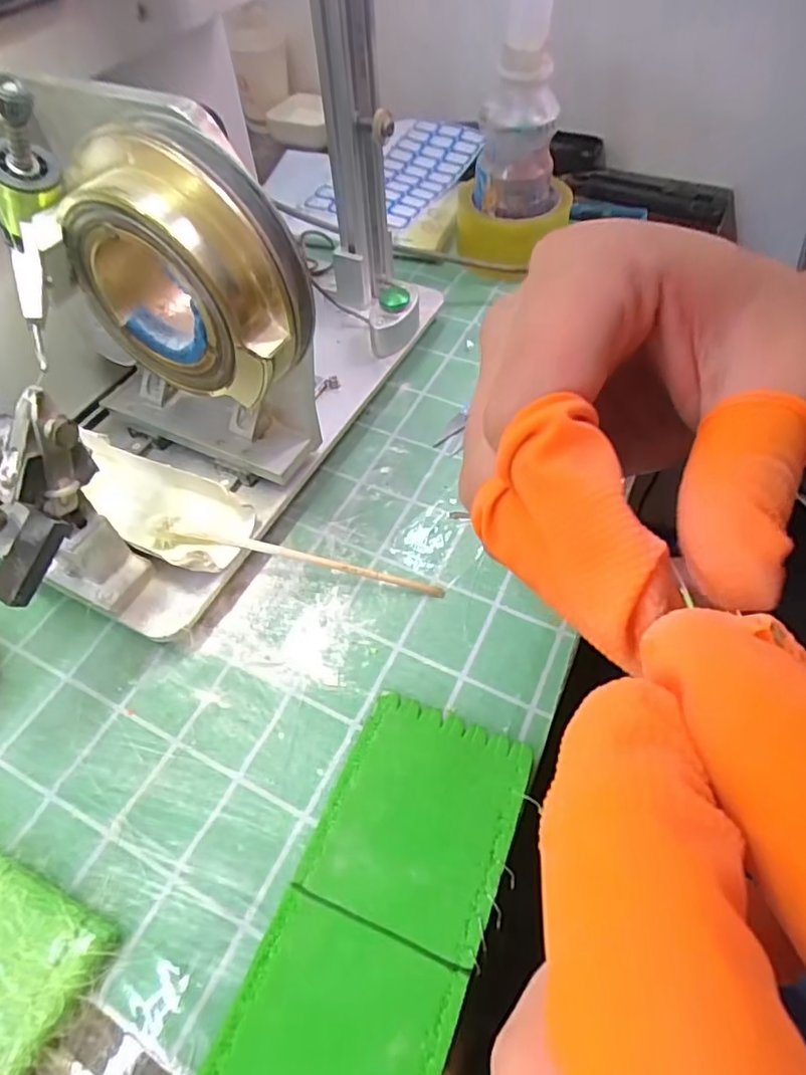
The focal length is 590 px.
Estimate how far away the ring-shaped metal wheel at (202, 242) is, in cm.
26.5
